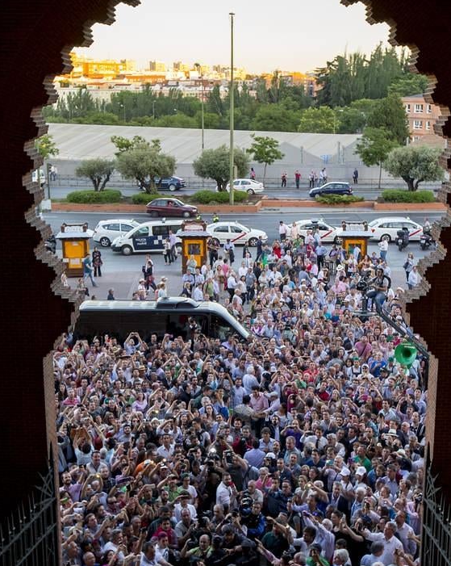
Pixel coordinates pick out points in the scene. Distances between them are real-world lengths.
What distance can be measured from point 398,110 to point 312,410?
50.3 meters

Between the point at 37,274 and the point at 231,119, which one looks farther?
the point at 231,119

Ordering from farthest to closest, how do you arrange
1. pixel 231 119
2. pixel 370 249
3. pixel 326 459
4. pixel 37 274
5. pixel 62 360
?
pixel 231 119, pixel 370 249, pixel 62 360, pixel 326 459, pixel 37 274

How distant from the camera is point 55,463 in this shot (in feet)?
30.5

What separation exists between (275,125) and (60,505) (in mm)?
64173

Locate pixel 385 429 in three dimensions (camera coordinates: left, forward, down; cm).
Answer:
(-229, 1311, 210)

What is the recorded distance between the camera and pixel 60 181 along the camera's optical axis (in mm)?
63808

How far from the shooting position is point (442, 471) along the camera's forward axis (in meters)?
9.15

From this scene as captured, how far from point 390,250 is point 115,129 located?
43542 millimetres

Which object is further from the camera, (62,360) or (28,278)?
(62,360)

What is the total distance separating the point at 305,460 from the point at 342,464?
0.86 m

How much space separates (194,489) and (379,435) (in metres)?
3.27

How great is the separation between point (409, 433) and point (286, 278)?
12.4 metres

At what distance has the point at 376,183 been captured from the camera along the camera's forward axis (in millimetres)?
60923

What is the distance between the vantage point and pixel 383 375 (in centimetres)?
1648

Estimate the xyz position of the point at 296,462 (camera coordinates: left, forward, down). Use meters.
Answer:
(-0.89, 11.51, 2.26)

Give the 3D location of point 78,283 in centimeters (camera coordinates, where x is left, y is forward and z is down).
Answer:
(437, 2737, 3)

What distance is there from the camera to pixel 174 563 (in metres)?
9.49

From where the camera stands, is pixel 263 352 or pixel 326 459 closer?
pixel 326 459

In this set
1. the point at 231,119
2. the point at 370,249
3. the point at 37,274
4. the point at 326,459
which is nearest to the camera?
the point at 37,274

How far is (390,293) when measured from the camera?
2170cm

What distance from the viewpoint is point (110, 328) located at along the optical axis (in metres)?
21.0

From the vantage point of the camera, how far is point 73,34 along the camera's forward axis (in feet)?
28.6
